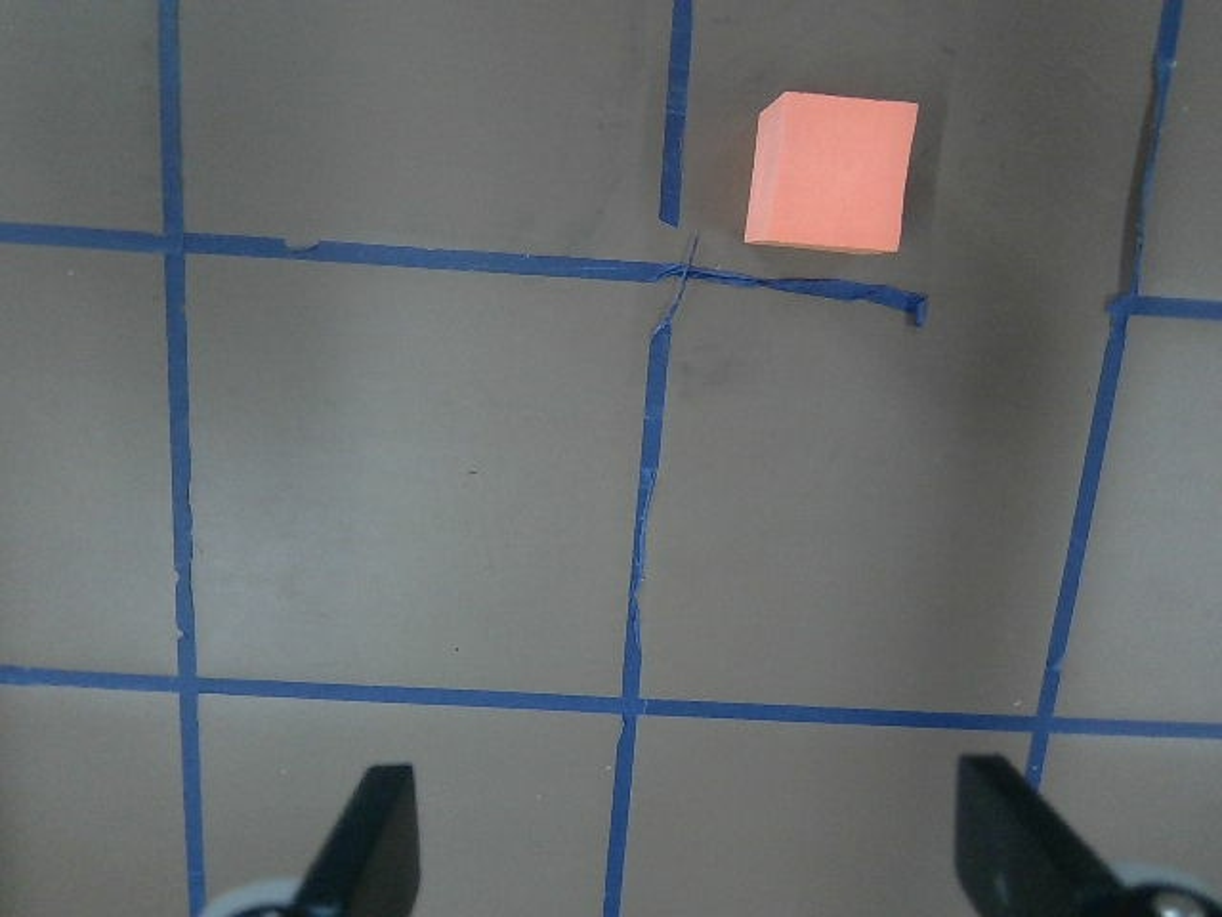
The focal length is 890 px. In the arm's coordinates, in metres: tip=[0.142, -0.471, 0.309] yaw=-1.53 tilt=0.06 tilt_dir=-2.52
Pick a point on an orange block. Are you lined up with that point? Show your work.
Orange block: pixel (829, 176)
Where the gripper would land: (623, 482)
Gap right in the image ≈ 0.090 m
Gap up in the image ≈ 0.141 m
Image right, in the arm's axes = (cos(yaw), sin(yaw)) = (cos(-1.53), sin(-1.53)) = (0.041, -0.999)
Image up, in the arm's axes = (-sin(yaw), cos(yaw)) = (0.999, 0.041)
Move = gap right × image right + gap up × image up = 0.090 × (0.041, -0.999) + 0.141 × (0.999, 0.041) = (0.145, -0.084) m
New position = tip + move = (0.142, -0.471) + (0.145, -0.084) = (0.287, -0.555) m
Distance to move = √(0.145² + (-0.084)²) = 0.168 m
Lined up (within 0.02 m)? 0.168 ≥ 0.02, so no
